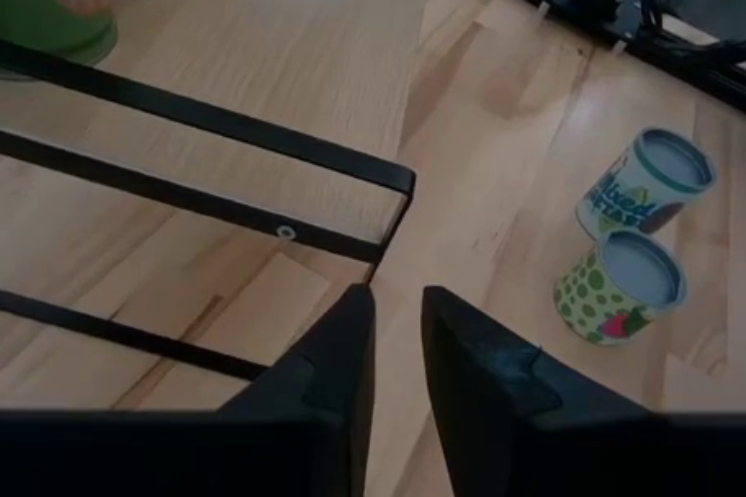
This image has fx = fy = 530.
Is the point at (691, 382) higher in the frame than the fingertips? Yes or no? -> No.
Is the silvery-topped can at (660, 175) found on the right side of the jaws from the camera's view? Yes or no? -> Yes.
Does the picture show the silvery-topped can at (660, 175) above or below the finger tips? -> Above.
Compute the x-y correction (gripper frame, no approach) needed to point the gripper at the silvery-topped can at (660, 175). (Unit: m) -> 0.21 right, 0.04 down
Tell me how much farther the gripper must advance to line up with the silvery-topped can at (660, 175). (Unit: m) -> 0.28
